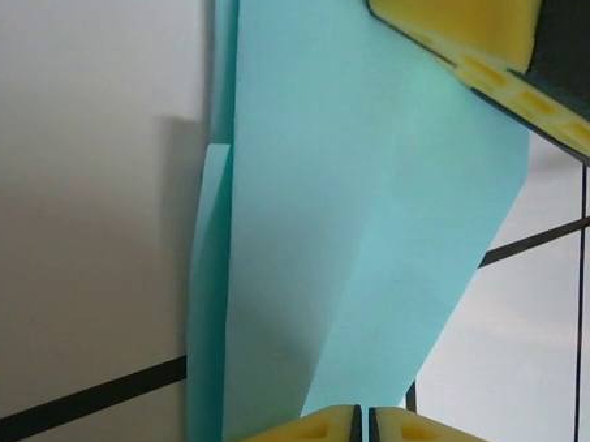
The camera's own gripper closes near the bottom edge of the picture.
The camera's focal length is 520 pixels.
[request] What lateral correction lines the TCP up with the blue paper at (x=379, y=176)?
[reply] It comes to 0.3 centimeters to the right.
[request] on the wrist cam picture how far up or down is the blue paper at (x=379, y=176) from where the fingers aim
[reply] That's 3.5 centimeters up, gripper frame.
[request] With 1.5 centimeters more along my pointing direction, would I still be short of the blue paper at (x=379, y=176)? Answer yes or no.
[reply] yes
